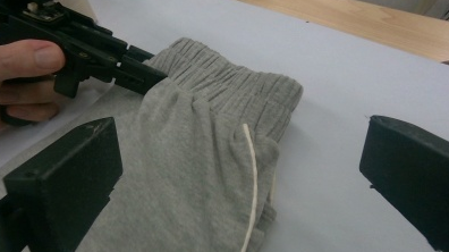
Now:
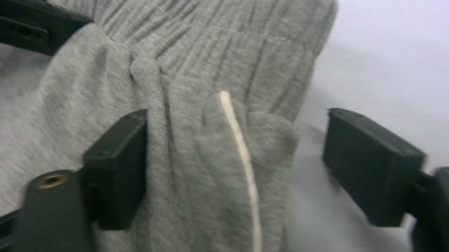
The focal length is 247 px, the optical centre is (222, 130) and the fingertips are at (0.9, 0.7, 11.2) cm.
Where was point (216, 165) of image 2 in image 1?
[239, 156]
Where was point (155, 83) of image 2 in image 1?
[207, 114]
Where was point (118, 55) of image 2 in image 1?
[185, 97]
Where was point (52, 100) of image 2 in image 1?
[143, 116]
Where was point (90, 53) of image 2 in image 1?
[167, 94]
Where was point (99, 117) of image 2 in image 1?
[172, 128]
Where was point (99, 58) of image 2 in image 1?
[173, 97]
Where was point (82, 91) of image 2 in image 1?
[162, 113]
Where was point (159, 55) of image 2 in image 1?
[209, 100]
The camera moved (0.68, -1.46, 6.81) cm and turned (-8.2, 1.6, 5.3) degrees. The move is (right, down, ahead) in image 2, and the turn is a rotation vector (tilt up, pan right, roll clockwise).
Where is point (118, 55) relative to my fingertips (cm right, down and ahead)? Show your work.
Match in image 1: (185, 97)
Lens distortion: small
Corrected for the turn = (185, 97) rotated by (8.2, -1.6, -5.3) degrees = (172, 64)
Shift in x = 172 - 118 = 54 px
Pixels from centre = 172 - 222 = -50 px
Depth = (focal length * move right - pixels from centre * move ahead) / shift = (247 * 0.68 - (-50) * 6.81) / 54 = (167.96 - (-340.5)) / 54 = 508.46 / 54 = 9.4 cm
Right of the camera = (x - centre x) * depth / focal length = (118 - 222) * 9.4 / 247 = -4.0 cm
Down from the camera = (y - centre y) * depth / focal length = (55 - 130) * 9.4 / 247 = -2.9 cm
From the fingertips = (right, down, depth) - fingertips = (-4.0, -2.9, 9.4) - (0.9, 0.7, 11.2) = (-4.9, -3.6, -1.8) cm
Would closing now pinch that exact spot? no
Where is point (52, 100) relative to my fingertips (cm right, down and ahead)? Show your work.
Match in image 1: (143, 116)
Lens distortion: small
Corrected for the turn = (143, 116) rotated by (8.2, -1.6, -5.3) degrees = (131, 88)
Shift in x = 131 - 52 = 79 px
Pixels from centre = 131 - 222 = -91 px
Depth = (focal length * move right - pixels from centre * move ahead) / shift = (247 * 0.68 - (-91) * 6.81) / 79 = (167.96 - (-619.71)) / 79 = 787.67 / 79 = 10.0 cm
Right of the camera = (x - centre x) * depth / focal length = (52 - 222) * 10.0 / 247 = -6.9 cm
Down from the camera = (y - centre y) * depth / focal length = (100 - 130) * 10.0 / 247 = -1.2 cm
From the fingertips = (right, down, depth) - fingertips = (-6.9, -1.2, 10.0) - (0.9, 0.7, 11.2) = (-7.8, -1.9, -1.2) cm
Would closing now pinch that exact spot? no
